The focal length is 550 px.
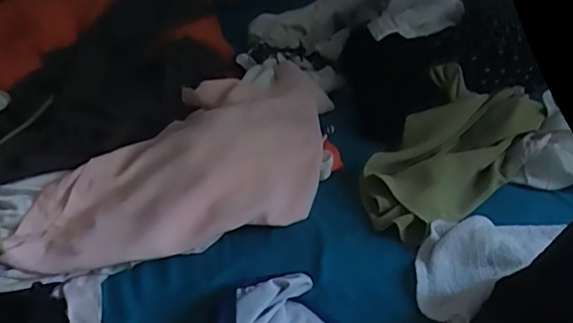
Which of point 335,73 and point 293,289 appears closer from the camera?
point 293,289

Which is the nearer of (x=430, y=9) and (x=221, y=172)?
(x=221, y=172)

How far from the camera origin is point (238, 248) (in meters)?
0.659

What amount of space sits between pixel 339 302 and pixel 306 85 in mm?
448

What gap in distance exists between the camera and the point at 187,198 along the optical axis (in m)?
0.646

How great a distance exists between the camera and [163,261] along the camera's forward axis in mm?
637

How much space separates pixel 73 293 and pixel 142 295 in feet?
0.250

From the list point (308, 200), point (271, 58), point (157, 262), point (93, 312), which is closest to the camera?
point (93, 312)

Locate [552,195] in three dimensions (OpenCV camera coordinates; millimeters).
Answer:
(396, 50, 811)

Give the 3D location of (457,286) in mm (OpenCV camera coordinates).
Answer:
(201, 147, 642)

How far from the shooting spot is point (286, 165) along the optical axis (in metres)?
0.732

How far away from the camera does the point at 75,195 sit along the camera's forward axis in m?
0.658

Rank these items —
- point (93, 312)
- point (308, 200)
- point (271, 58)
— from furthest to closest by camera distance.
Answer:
1. point (271, 58)
2. point (308, 200)
3. point (93, 312)

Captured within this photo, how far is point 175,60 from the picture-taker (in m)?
0.998

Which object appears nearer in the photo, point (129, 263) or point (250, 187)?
point (129, 263)

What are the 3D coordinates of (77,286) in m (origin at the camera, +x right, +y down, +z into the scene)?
(-0.236, 0.141, 0.617)

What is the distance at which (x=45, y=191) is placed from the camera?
2.128ft

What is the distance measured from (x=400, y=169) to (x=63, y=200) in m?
0.457

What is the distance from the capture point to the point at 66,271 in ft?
1.947

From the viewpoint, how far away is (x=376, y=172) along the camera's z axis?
77.9 cm

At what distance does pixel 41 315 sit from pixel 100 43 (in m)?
0.546

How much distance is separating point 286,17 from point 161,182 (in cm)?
66.1

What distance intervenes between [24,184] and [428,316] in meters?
0.497
